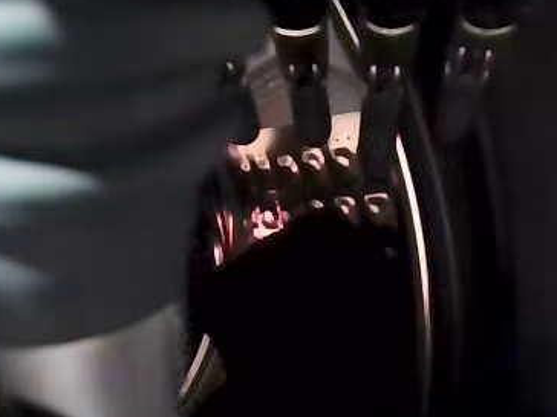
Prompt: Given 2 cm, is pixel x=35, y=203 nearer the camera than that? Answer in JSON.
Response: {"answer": false}

